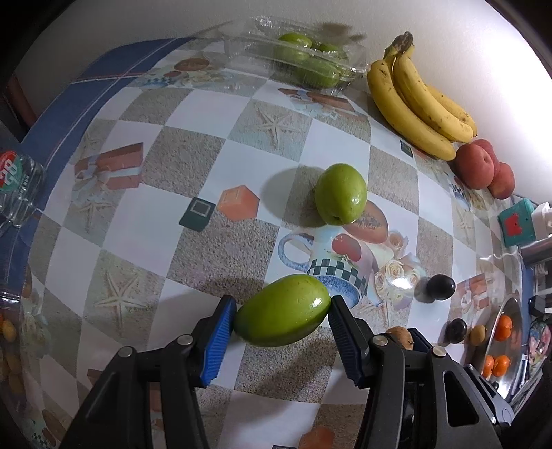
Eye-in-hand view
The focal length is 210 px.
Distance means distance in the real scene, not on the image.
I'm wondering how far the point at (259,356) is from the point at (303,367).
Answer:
Looks like 3.3 cm.
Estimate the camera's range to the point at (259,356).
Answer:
I'd say 13.0 cm.
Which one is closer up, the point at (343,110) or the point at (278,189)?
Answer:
Closer: the point at (278,189)
